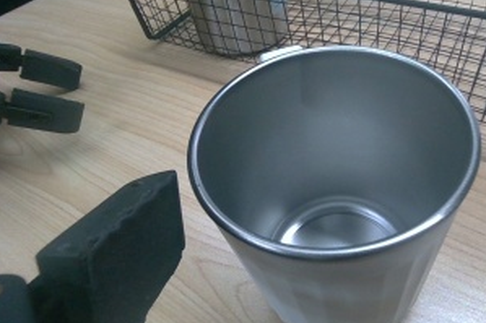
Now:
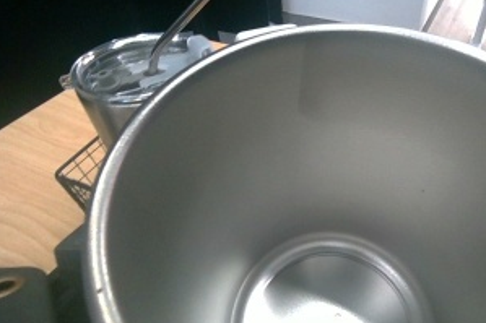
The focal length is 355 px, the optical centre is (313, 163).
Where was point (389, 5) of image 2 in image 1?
out of view
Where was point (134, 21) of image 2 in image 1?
out of view
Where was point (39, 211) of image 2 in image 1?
[96, 36]
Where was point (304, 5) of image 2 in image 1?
out of view
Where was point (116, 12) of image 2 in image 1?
out of view
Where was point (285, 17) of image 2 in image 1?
out of view
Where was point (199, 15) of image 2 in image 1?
out of view
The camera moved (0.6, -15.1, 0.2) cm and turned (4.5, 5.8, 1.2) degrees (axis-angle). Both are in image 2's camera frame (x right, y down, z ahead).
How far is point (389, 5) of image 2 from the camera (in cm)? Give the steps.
In image 1: out of view, so can't triangulate
Estimated depth ≈ 190.6 cm
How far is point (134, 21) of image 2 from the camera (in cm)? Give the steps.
In image 1: out of view, so can't triangulate
Estimated depth ≈ 134.8 cm
